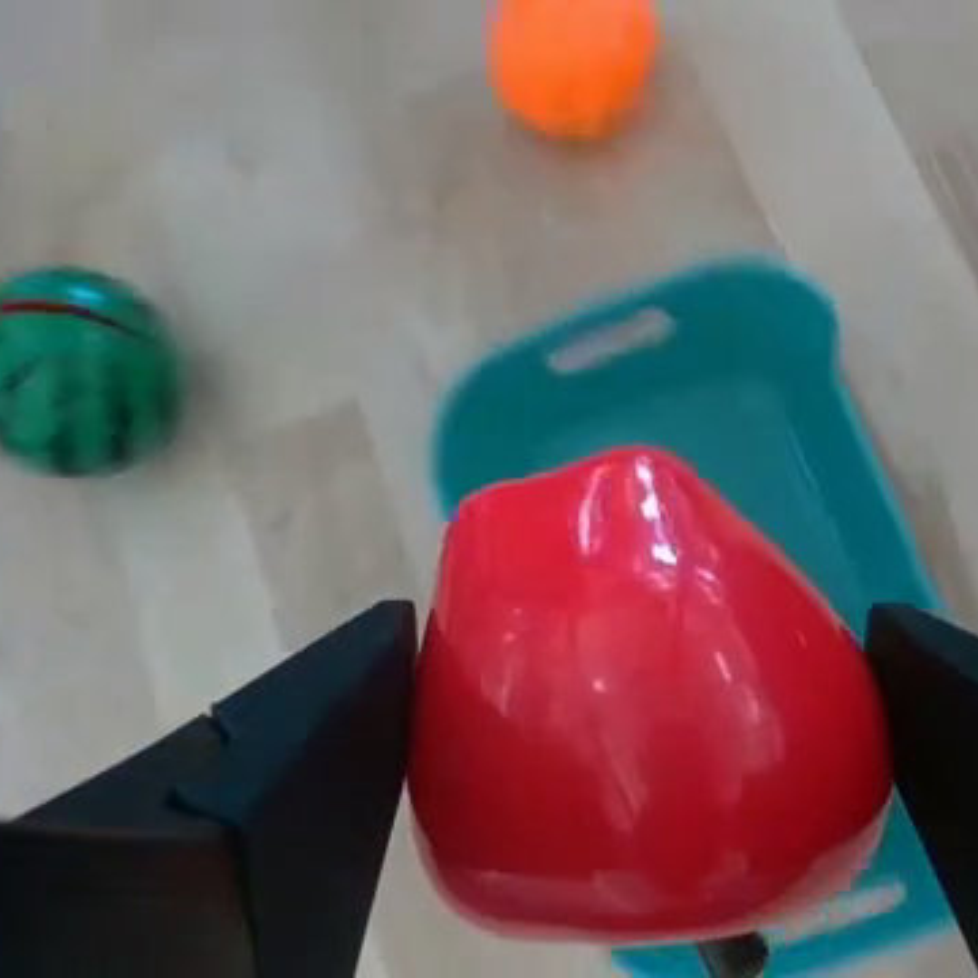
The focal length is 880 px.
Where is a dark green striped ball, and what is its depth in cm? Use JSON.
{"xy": [69, 365], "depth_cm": 23.5}
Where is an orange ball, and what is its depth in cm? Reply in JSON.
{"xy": [571, 44], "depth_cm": 24.4}
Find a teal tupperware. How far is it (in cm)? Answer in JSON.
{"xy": [691, 368], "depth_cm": 24.0}
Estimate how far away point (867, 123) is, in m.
0.26
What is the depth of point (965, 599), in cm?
23.8
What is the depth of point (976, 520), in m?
0.24
